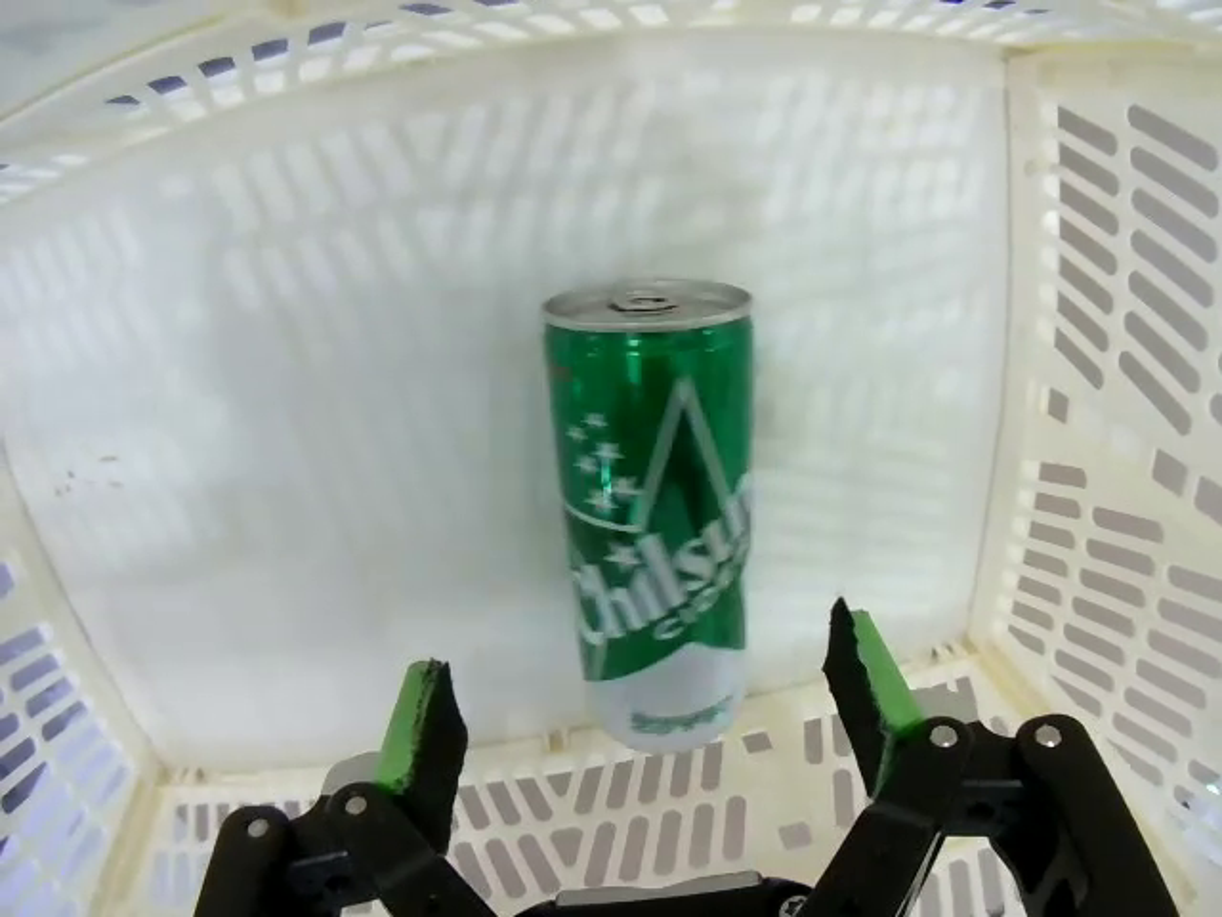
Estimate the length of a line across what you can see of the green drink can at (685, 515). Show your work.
Actual span ≈ 5.0 cm
Edges: (564, 515), (751, 515)
Span in pixels = 751 - 564 = 187 px
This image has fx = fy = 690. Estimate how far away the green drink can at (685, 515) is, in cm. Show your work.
Depth = focal length · actual span / span in pixels = 690 · 5.0 / 187 = 18.4 cm
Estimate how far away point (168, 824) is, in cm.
21.9
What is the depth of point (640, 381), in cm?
15.7
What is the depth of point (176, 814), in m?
0.223
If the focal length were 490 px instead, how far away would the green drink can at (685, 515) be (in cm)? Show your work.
Depth = focal length · actual span / span in pixels = 490 · 5.0 / 187 = 13.1 cm
